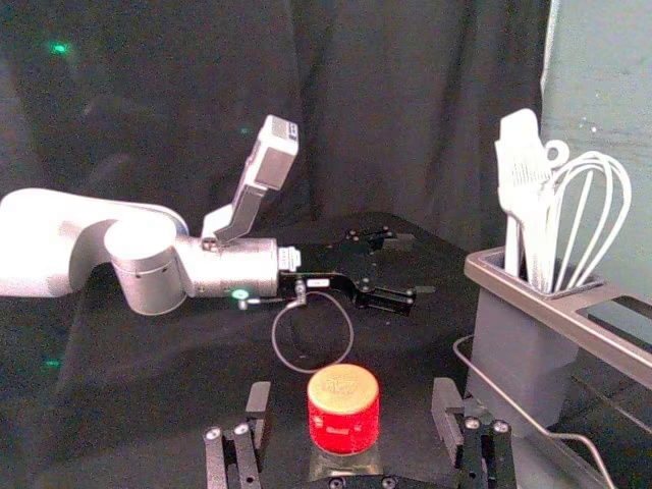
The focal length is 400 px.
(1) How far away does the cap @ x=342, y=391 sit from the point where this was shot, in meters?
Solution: 0.159 meters
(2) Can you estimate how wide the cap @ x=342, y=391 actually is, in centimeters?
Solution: 2.7 centimeters
